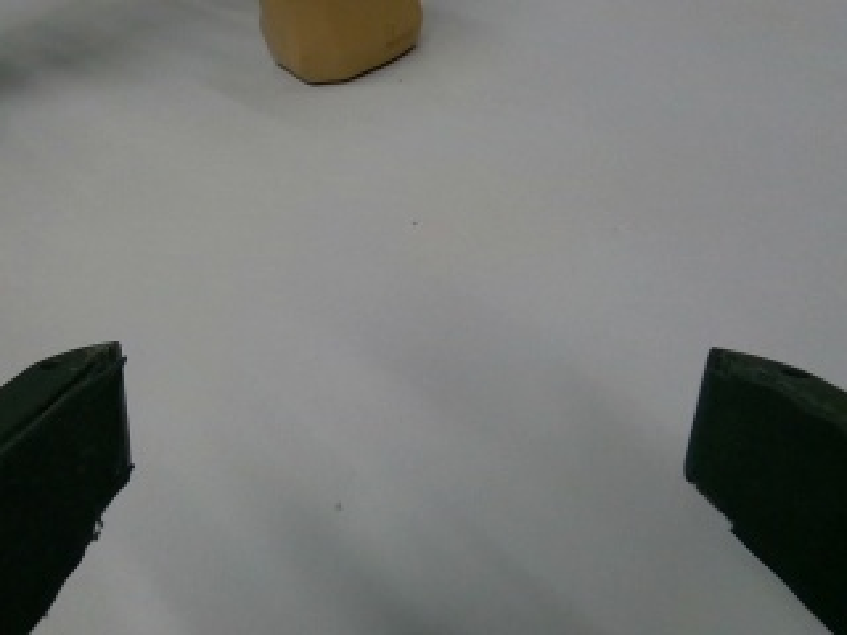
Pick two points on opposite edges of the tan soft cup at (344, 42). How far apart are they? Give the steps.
Real span ≈ 7.6 cm
Opposite edges: (268, 42), (414, 42)
Apparent span = 414 - 268 = 146 px
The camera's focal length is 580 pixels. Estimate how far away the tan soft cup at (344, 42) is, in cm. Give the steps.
Depth = focal length × real span / apparent span = 580 × 7.6 / 146 = 30.2 cm
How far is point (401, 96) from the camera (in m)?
0.277
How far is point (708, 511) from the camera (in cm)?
13.2
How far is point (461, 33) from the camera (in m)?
0.311
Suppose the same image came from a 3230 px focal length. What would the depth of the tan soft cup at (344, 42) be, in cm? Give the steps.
Depth = focal length × real span / apparent span = 3230 × 7.6 / 146 = 168.1 cm
